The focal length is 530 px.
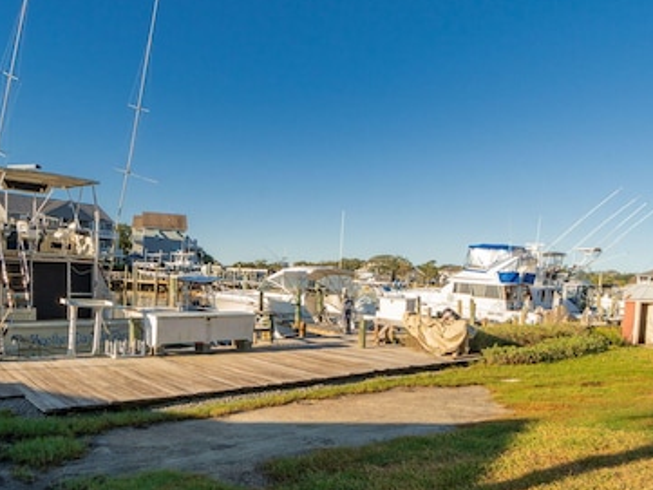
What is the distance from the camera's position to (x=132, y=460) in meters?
6.21

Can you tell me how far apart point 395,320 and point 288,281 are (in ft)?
47.3

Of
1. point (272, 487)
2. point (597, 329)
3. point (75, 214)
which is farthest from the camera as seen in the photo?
point (597, 329)

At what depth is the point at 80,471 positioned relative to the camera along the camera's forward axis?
5680 mm

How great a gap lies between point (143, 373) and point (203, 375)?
130 cm

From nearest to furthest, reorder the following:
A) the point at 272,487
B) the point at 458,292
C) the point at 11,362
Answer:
the point at 272,487
the point at 11,362
the point at 458,292

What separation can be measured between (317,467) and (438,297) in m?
24.8

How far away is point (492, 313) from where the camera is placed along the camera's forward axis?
92.0ft

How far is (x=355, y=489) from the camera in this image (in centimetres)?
507

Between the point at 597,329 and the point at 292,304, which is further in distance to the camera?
the point at 292,304

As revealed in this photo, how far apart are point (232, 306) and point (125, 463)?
941 inches

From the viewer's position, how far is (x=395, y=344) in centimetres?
1833

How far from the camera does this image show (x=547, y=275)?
33.0 metres

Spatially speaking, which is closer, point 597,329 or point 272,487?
point 272,487

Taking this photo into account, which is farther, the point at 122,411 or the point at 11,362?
the point at 11,362

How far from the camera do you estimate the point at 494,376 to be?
45.4ft

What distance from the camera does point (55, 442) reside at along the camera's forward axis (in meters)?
6.31

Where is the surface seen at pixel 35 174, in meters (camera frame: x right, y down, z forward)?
(-8.75, -2.10, 15.03)

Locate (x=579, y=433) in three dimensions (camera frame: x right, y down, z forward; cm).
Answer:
(331, 253, 763)

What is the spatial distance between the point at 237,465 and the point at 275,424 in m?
2.32

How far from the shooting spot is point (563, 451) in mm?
6640

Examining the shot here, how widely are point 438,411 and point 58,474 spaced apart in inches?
261

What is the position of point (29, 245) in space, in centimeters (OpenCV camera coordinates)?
(-919, 2, 1542)
